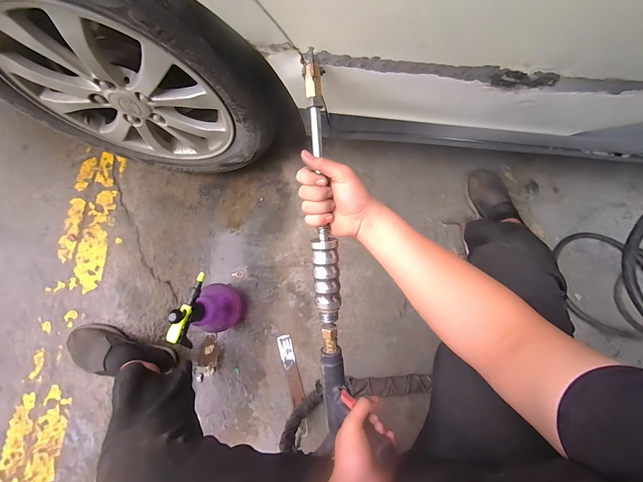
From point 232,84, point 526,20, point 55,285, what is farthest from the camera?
point 55,285

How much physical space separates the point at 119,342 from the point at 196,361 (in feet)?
0.689

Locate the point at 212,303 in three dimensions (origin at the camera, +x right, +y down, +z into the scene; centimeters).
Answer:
(-27.9, 16.1, 70.1)

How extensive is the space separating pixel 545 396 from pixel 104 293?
3.272ft

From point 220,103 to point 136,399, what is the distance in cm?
61.0

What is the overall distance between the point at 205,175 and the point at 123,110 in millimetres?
315

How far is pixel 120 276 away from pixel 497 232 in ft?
3.245

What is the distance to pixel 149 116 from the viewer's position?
2.039 ft

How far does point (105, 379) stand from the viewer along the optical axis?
0.750 meters

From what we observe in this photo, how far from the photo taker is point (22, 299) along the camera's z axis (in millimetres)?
788

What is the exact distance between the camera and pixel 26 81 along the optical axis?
552mm

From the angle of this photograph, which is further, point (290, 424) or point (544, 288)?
point (290, 424)

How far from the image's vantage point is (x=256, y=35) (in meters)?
0.367

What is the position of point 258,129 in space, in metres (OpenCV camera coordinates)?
(-0.144, -0.255, 0.623)

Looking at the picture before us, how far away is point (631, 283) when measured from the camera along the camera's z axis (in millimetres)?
618

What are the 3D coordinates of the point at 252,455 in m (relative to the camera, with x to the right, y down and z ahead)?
(-0.110, 0.344, 0.438)

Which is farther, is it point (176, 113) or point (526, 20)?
point (176, 113)

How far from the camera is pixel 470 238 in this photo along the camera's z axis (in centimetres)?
69.0

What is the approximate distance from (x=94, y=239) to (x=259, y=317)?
547 mm

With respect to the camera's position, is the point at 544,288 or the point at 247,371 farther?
the point at 247,371

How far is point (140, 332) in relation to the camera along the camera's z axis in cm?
79.1

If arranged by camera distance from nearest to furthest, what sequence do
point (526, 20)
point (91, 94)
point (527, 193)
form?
point (526, 20), point (91, 94), point (527, 193)

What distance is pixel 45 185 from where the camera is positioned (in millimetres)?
845
